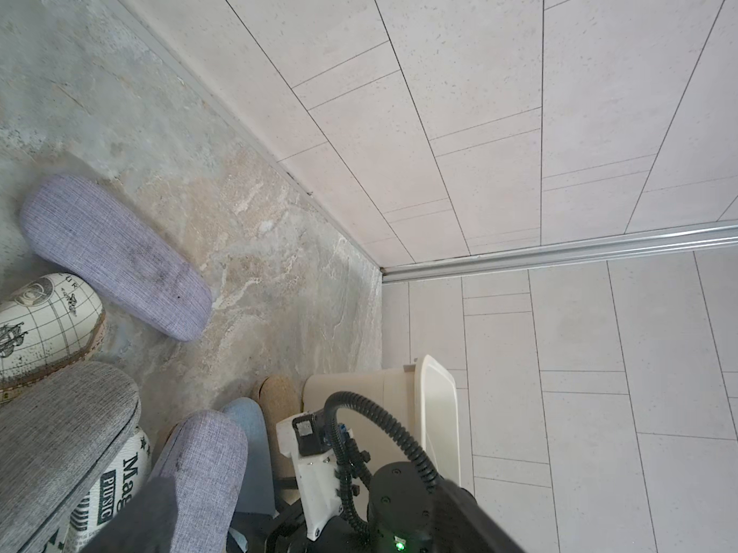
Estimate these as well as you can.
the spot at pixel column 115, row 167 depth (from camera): 26.8 centimetres
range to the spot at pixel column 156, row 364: 28.4 centimetres
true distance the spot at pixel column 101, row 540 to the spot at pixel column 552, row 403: 79.6 centimetres
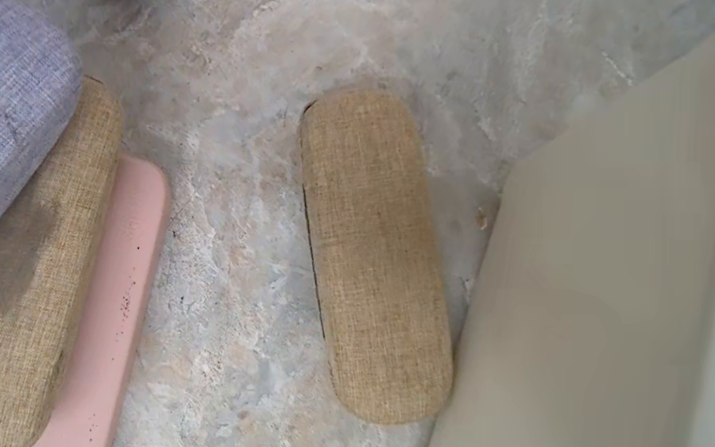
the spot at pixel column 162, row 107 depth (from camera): 29.1 centimetres
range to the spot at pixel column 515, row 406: 23.0 centimetres
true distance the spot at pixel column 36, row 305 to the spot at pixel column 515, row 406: 19.7 centimetres
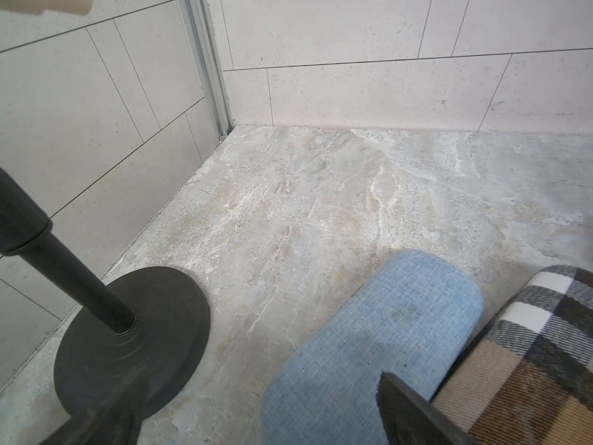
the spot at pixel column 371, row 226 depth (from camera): 25.2 centimetres
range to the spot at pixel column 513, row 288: 20.1 centimetres
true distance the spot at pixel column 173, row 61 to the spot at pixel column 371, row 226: 34.7 centimetres
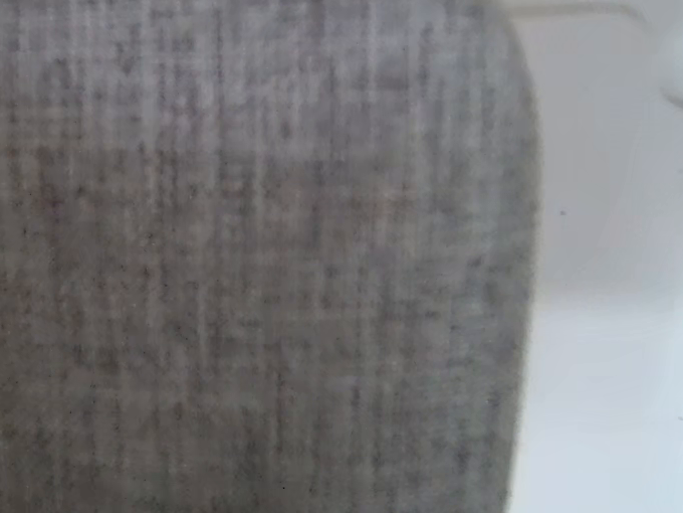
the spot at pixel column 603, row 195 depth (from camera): 16.3 centimetres
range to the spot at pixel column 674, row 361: 17.4 centimetres
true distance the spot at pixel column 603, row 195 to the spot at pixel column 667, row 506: 7.0 centimetres
